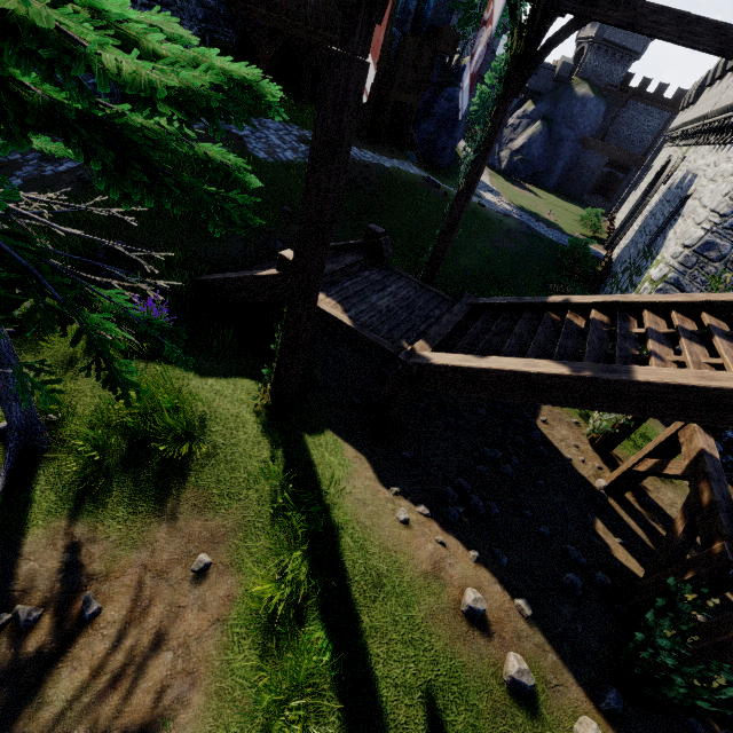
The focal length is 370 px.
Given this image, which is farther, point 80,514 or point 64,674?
point 80,514

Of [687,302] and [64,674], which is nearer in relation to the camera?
[64,674]

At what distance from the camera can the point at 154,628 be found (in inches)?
154

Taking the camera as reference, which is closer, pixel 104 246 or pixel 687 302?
pixel 687 302

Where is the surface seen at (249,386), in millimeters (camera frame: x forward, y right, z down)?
(6277, -2011, 343)

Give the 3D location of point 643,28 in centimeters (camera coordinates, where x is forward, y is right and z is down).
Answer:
(604, 456, -558)

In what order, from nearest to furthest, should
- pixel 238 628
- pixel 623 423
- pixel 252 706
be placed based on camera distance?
pixel 252 706 → pixel 238 628 → pixel 623 423

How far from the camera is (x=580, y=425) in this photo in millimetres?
10320

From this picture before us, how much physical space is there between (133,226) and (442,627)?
9.59 metres

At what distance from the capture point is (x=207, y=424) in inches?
211

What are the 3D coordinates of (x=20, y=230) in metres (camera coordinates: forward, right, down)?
(7.80, -7.37, -2.89)

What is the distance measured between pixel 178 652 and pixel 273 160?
12.4 m

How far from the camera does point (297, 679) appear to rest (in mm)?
3568

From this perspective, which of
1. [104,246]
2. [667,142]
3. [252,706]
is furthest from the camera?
[667,142]

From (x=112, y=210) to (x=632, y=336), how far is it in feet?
24.8

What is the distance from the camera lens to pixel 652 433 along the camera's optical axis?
11023 millimetres

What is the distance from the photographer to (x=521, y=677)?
4.06 metres

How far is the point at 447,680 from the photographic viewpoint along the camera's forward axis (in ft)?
12.7

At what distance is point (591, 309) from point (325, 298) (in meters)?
4.99

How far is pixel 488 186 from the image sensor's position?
115ft

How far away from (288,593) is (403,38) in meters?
35.7

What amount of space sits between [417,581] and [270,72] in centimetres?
2292

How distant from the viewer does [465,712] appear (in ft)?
12.3
